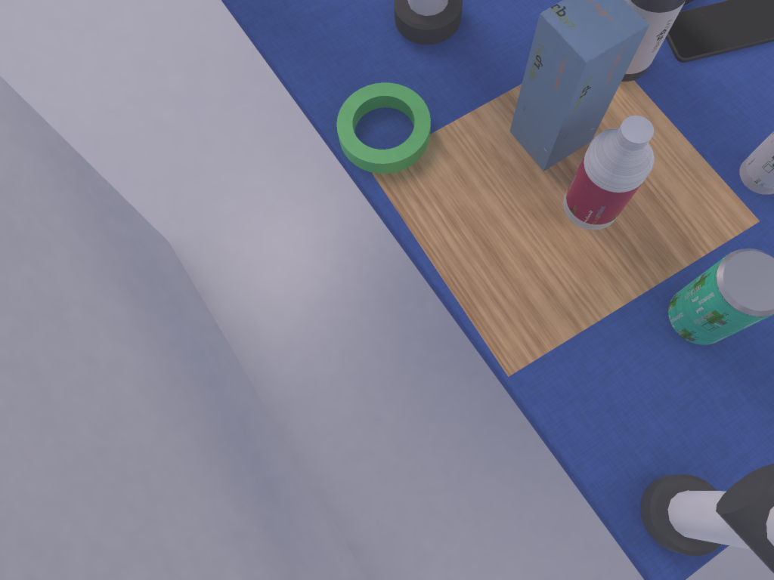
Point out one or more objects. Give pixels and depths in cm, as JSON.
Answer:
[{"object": "can", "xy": [725, 297], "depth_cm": 54.8}]

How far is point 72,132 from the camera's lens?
1.787 meters

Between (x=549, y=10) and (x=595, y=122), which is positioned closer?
(x=549, y=10)

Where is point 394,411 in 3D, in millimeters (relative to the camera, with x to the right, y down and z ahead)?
(18, 301, 1485)

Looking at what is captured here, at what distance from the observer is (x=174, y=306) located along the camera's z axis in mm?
1190

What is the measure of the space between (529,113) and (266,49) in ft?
1.203

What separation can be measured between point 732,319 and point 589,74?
26.5 cm

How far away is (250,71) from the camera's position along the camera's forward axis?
1824 mm

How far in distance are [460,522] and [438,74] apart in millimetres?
1033

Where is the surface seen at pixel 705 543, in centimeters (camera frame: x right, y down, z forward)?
(29.7, 23.6, 56.1)

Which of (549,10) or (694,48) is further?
(694,48)

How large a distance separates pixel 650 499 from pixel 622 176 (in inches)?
12.40

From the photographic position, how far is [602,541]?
1.371m

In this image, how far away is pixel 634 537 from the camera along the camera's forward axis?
0.598 m

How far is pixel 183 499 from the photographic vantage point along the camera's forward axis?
2.043 ft

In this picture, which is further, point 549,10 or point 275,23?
point 275,23

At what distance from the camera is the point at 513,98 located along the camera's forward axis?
76.2 cm

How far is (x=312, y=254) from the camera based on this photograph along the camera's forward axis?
5.339 feet
